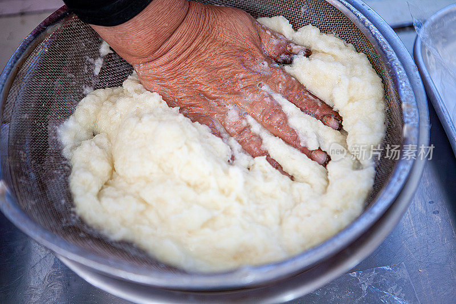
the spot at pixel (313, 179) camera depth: 14.5 in
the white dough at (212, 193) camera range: 13.9 in
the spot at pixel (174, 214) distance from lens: 13.8 in
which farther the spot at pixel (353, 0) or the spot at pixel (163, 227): the spot at pixel (353, 0)
